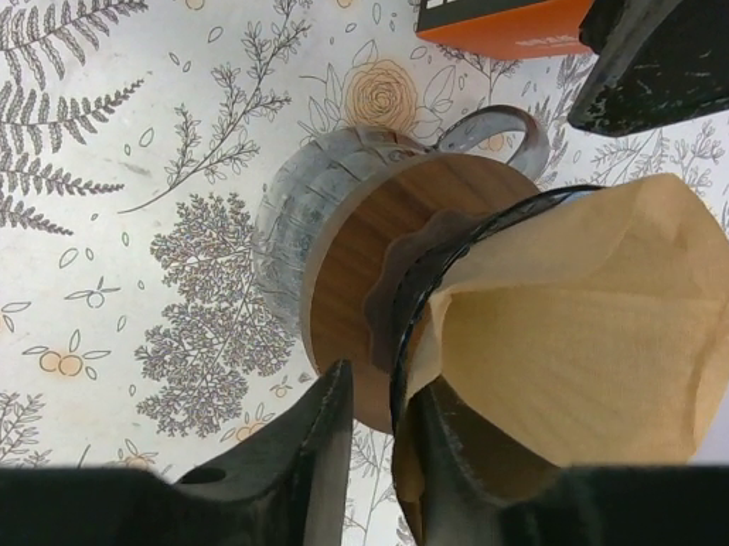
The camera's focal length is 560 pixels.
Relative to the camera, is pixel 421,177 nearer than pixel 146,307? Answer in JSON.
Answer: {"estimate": true}
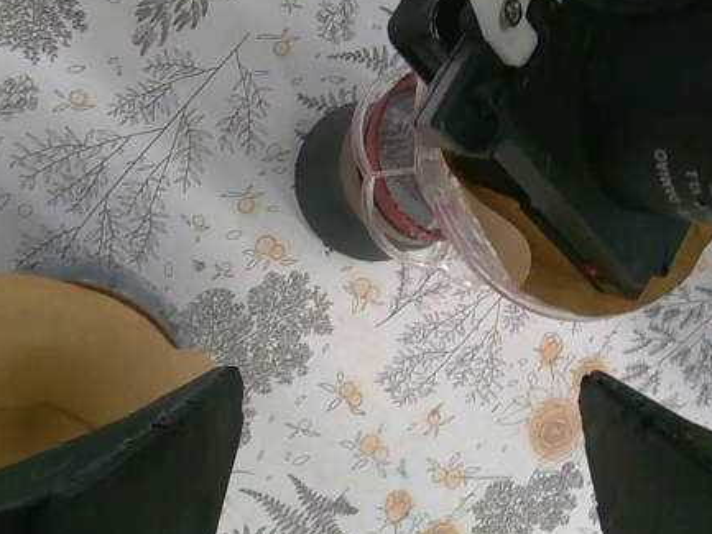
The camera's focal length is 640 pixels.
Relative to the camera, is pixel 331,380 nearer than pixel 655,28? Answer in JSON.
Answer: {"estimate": false}
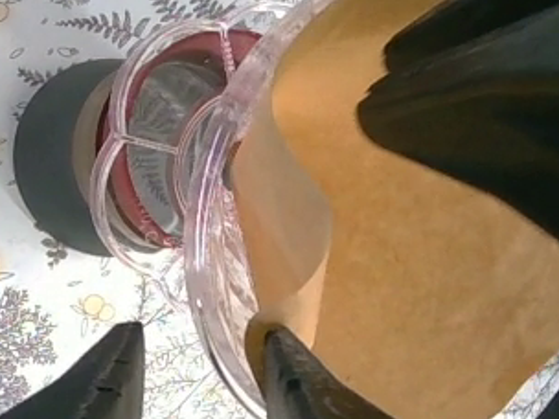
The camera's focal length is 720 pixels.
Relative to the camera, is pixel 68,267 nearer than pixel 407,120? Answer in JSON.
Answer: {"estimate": false}
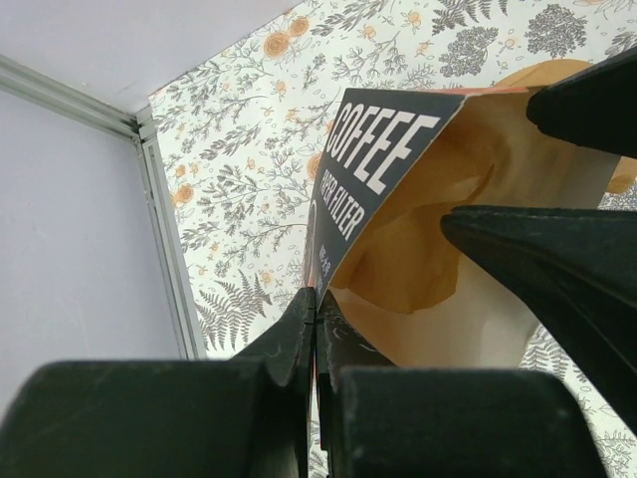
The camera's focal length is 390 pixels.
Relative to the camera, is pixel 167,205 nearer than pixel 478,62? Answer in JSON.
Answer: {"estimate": false}
